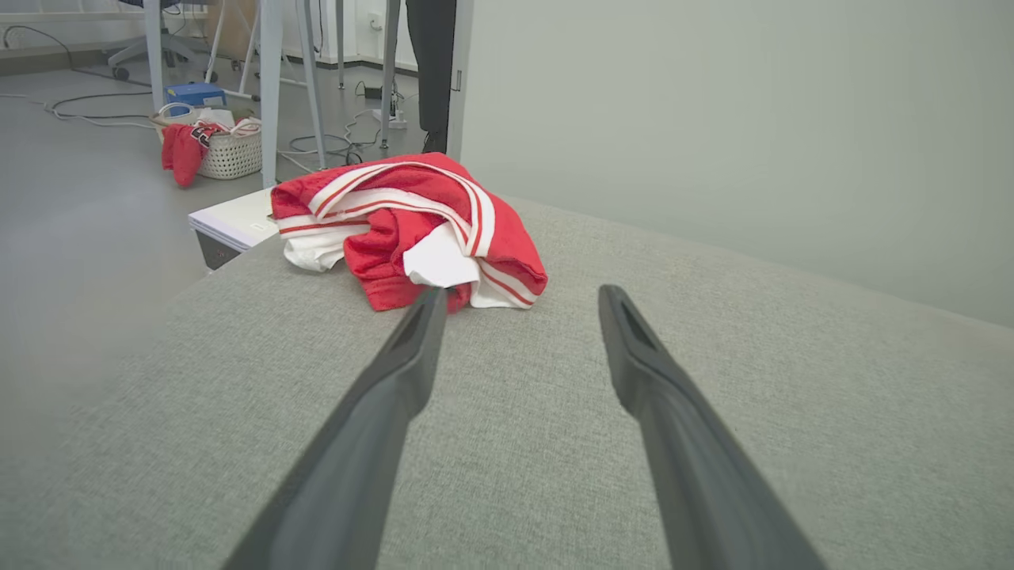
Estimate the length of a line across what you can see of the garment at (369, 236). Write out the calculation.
Actual size: about 19.5 cm
Edge pixels: (285, 241), (525, 228)
Apparent size = sqrt((525 - 285)^2 + (241 - 228)^2) = 240 px
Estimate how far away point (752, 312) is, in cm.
33.8
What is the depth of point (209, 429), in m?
0.201
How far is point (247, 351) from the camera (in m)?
0.243
